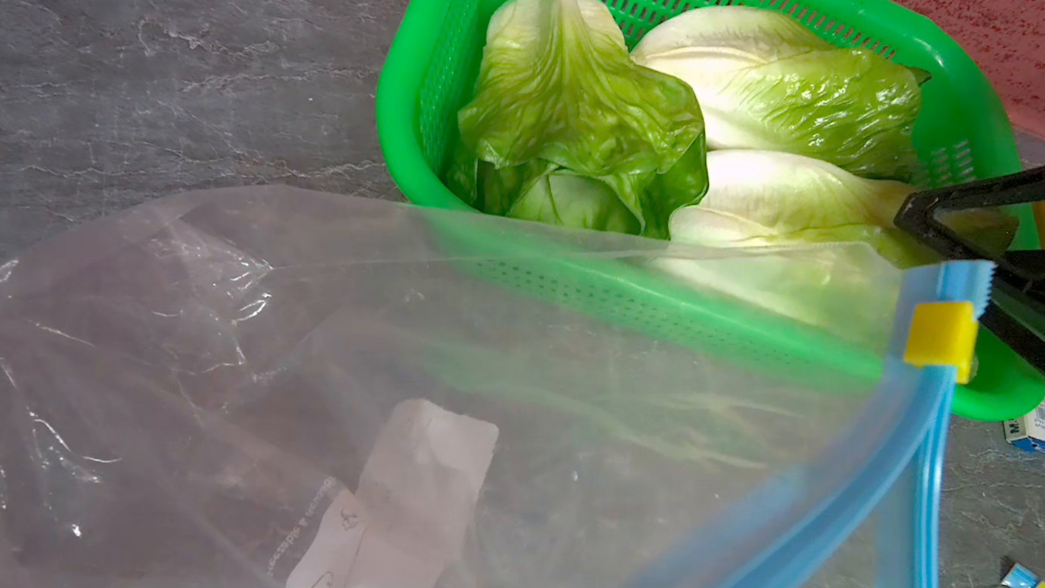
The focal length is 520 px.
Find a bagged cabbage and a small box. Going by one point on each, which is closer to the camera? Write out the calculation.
Bagged cabbage: at (582, 143), depth ~ 23.0 cm
Small box: at (1044, 433), depth ~ 36.9 cm
Depths: 23.0 < 36.9
Closer: bagged cabbage
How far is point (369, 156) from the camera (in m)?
0.327
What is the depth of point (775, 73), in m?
0.293
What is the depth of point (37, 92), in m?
0.290
